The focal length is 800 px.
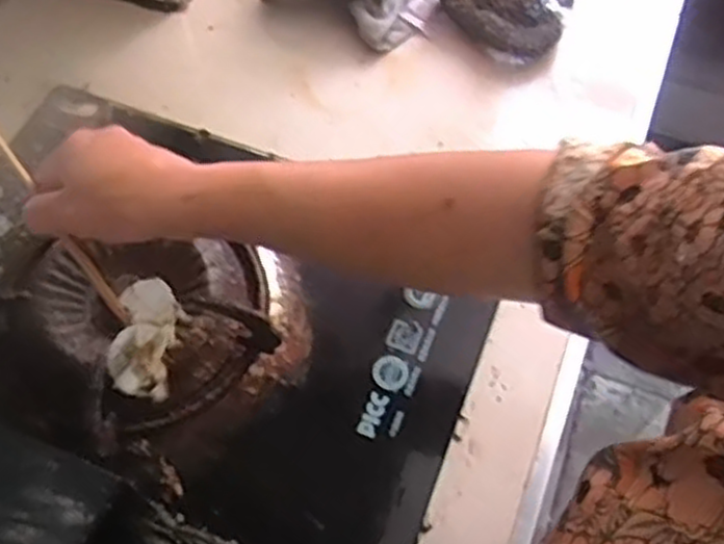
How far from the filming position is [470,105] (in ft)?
2.24

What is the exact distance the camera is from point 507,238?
0.39m

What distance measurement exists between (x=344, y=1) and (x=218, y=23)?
0.391ft

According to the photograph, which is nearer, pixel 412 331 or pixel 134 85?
pixel 412 331

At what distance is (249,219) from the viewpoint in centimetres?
40.6

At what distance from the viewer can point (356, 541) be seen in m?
0.49

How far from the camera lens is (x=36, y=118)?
653 millimetres

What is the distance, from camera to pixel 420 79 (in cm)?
69.3

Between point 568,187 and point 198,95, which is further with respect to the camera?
point 198,95

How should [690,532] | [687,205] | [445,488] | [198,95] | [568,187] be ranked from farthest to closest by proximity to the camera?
[198,95], [445,488], [568,187], [687,205], [690,532]

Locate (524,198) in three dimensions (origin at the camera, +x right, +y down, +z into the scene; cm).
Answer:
(7.8, -3.6, 38.1)

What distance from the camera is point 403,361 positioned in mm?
553

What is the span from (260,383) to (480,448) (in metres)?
0.15

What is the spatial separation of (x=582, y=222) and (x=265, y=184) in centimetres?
15.5

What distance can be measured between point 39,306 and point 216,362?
12.3 cm

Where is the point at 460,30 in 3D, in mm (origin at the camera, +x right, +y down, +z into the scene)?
(88, -216, 708)

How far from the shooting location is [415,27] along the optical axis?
71.9 cm

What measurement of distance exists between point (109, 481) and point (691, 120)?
1.60 meters

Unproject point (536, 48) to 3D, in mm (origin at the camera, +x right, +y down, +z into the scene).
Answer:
(152, -196, 693)

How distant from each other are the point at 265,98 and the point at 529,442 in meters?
0.36

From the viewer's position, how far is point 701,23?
5.079ft

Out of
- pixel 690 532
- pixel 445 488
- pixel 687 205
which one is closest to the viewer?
pixel 690 532

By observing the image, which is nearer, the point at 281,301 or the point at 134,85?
the point at 281,301
